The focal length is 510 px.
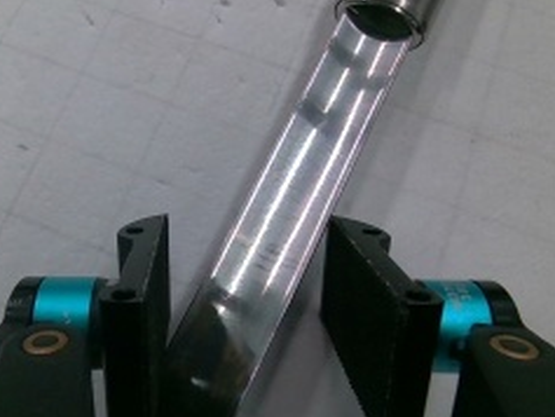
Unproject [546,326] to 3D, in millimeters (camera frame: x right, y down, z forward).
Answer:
(57, 25, 117)

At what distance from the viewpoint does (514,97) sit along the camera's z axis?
0.14 m

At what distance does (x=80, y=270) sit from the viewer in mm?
106

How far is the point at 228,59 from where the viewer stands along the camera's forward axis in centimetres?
12.8

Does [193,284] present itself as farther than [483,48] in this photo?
No

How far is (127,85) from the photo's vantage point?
4.82 inches

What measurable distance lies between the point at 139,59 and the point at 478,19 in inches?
3.45

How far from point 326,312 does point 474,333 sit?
1.31 inches

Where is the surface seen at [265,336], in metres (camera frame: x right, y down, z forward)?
(-0.002, 0.024, 0.094)

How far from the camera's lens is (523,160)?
0.425 feet

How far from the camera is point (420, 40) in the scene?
0.378 ft

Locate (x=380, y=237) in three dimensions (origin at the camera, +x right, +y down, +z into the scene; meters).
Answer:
(0.018, 0.005, 0.093)

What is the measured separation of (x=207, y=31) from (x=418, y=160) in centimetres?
6.1

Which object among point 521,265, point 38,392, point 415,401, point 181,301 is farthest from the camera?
point 521,265

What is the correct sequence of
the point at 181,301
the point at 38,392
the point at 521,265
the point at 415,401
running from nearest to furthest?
the point at 38,392
the point at 415,401
the point at 181,301
the point at 521,265

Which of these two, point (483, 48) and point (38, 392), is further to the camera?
point (483, 48)

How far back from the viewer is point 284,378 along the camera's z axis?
105 millimetres

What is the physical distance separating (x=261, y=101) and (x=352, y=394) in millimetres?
70

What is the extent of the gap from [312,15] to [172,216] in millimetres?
65

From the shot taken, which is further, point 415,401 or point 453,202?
point 453,202

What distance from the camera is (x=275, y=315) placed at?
0.310 ft

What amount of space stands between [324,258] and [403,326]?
0.03m

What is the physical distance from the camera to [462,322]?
0.07 m
